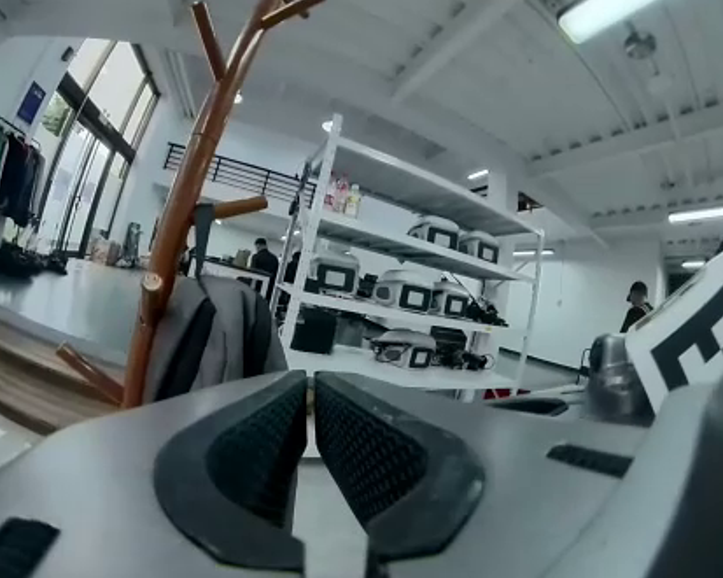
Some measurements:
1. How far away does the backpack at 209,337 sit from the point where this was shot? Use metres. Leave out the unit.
0.17
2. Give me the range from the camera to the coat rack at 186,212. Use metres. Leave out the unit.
0.22
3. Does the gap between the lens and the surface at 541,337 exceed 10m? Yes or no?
no
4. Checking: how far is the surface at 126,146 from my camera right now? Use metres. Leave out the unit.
3.57
